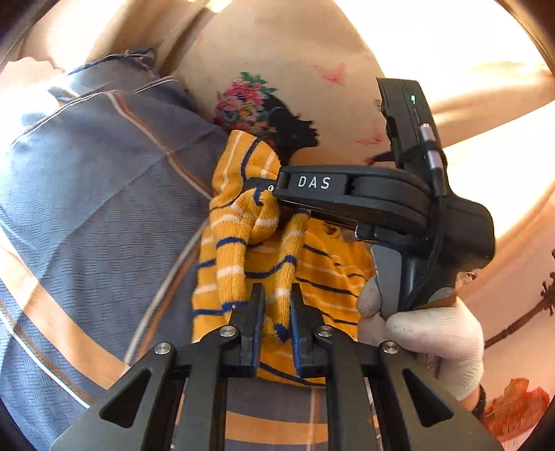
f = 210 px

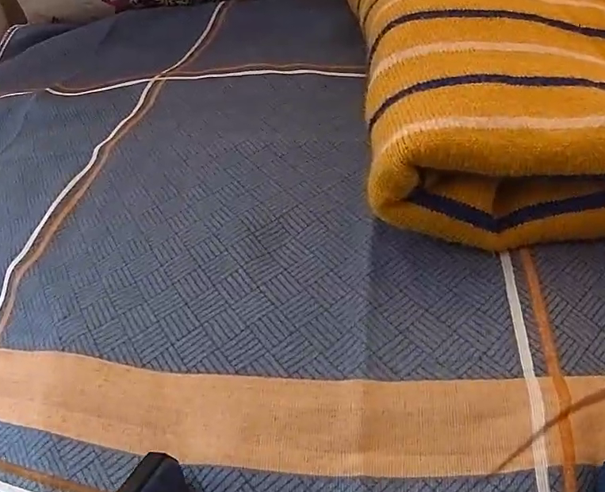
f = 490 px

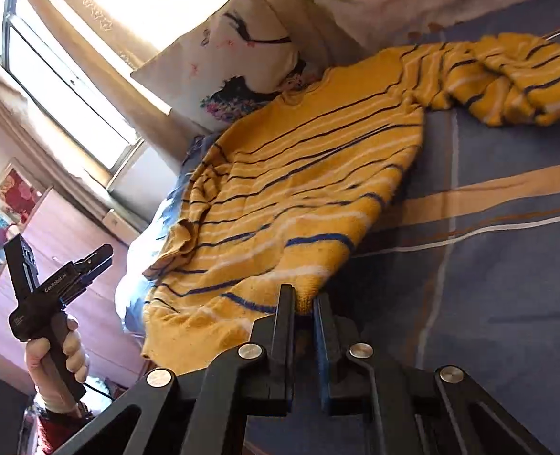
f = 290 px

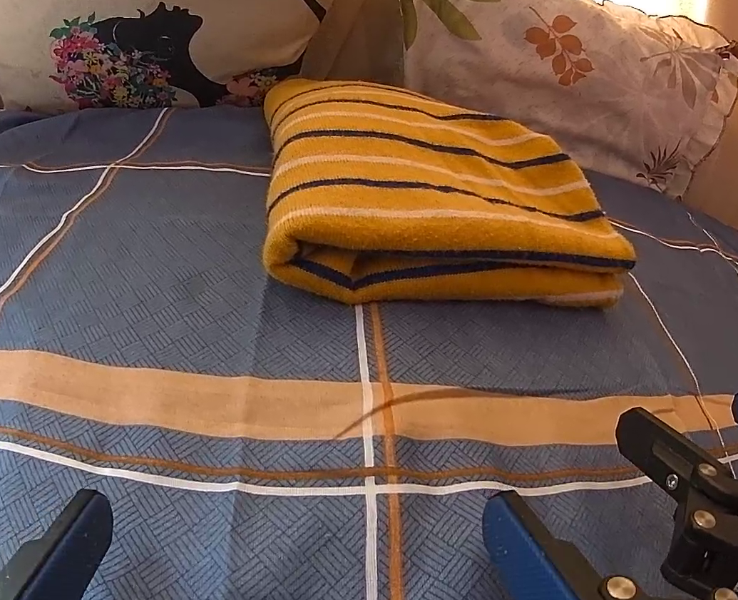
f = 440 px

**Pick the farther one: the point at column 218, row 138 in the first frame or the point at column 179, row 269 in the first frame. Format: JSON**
{"value": "point at column 218, row 138 in the first frame"}

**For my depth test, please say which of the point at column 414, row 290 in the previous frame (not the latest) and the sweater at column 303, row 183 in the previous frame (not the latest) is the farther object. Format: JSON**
{"value": "sweater at column 303, row 183 in the previous frame (not the latest)"}

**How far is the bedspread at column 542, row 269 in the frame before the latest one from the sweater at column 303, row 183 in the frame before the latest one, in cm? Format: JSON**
{"value_cm": 24.3}

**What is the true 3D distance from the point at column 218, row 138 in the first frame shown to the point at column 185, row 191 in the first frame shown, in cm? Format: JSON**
{"value_cm": 11.8}

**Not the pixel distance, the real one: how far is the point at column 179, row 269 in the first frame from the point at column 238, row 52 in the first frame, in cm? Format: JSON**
{"value_cm": 25.6}

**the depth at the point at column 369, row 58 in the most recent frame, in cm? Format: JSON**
{"value_cm": 43.9}

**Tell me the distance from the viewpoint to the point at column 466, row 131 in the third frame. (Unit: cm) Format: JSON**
{"value_cm": 20.3}

